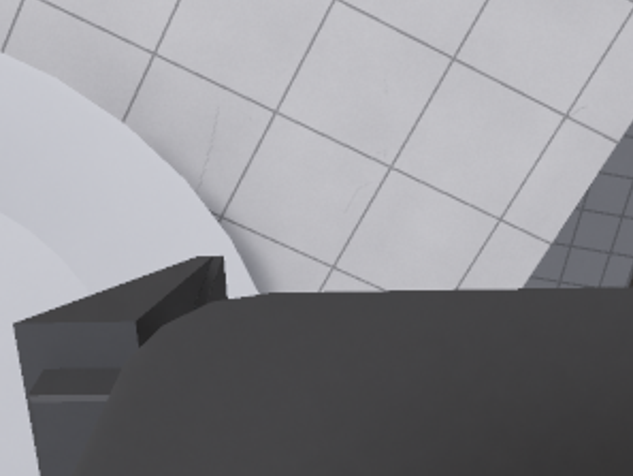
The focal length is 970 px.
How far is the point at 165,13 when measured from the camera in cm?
24.4

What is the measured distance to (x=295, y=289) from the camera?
0.917 feet

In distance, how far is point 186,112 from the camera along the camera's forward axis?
0.840ft

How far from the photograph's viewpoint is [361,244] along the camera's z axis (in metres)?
0.272

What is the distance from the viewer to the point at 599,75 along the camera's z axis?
0.810 ft

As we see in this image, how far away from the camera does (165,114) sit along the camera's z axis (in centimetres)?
25.6

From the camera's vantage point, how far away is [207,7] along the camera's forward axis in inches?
9.55
